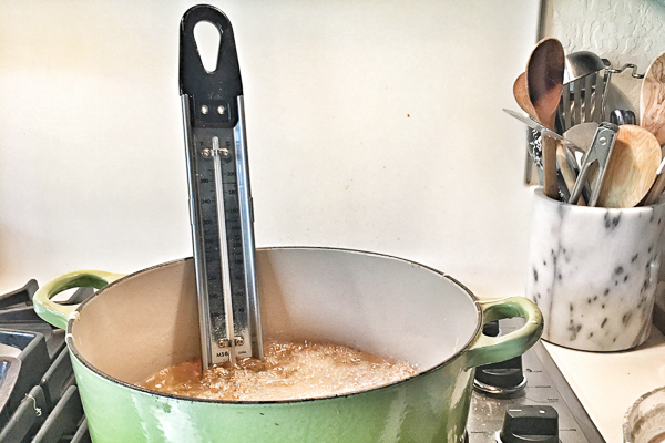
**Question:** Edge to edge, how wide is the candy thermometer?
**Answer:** 47mm

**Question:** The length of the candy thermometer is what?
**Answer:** 277mm

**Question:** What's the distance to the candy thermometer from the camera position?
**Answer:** 665mm

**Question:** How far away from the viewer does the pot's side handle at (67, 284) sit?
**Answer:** 673mm

